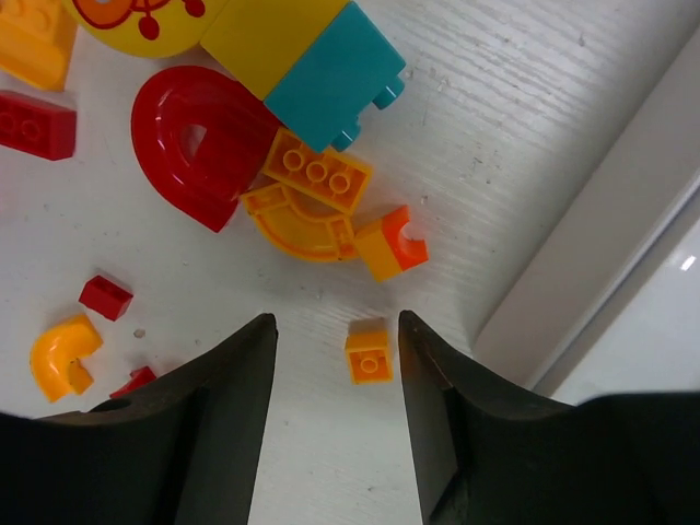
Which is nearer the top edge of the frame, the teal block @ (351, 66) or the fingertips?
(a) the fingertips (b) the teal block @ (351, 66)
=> b
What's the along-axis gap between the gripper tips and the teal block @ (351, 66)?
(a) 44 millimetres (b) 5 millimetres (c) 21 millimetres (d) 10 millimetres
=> c
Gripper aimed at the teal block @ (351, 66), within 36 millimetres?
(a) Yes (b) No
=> b
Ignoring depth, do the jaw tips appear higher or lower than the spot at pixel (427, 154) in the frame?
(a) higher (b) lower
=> b
